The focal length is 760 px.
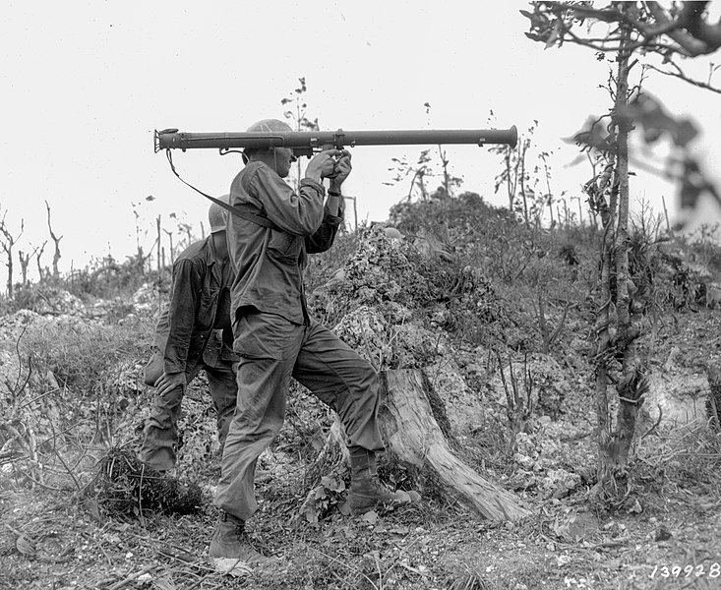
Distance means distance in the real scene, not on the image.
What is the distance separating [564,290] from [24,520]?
227 inches

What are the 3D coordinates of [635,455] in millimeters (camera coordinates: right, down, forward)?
(1426, 833, 3934)

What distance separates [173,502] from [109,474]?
1.51 ft

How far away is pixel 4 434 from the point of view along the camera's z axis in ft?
20.7

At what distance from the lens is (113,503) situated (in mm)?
4551

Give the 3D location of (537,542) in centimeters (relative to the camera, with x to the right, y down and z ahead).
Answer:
(86, 120, 368)

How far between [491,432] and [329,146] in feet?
8.72

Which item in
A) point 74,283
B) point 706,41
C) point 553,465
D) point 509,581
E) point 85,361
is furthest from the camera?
point 74,283

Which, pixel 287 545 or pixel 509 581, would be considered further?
pixel 287 545

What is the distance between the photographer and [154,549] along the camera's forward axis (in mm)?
4168

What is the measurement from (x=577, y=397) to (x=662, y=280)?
1904mm

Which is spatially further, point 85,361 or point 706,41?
point 85,361

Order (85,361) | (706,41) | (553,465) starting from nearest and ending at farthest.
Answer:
(706,41)
(553,465)
(85,361)

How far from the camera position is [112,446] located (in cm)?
467

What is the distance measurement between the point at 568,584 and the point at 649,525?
1.95 ft

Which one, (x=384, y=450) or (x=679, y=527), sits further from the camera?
(x=384, y=450)

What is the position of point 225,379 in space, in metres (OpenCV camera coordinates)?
(-0.95, 0.59, 5.34)

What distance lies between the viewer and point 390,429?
16.0 ft

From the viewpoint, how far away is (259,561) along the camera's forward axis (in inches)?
155

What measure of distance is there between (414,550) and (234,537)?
37.3 inches

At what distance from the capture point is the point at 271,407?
4.19 m

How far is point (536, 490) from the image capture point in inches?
183

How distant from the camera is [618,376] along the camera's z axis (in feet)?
12.5
